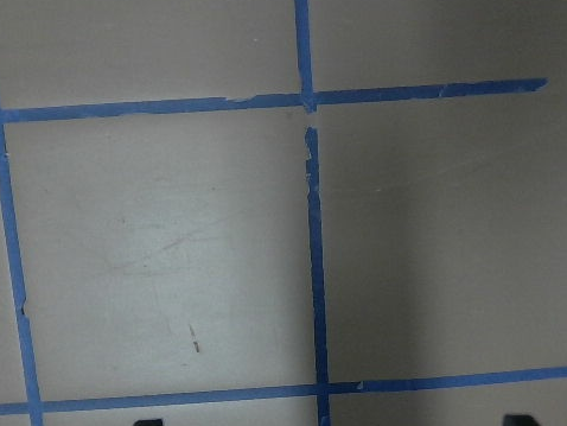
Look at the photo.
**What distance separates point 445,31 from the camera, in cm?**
About 42.0 cm from the camera.

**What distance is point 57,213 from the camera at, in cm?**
Depth: 43.6 cm.

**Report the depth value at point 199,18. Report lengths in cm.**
Depth: 41.7 cm.

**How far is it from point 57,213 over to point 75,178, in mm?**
It comes to 31 mm.

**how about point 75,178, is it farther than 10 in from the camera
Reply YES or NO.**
YES

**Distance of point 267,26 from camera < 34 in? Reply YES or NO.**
YES

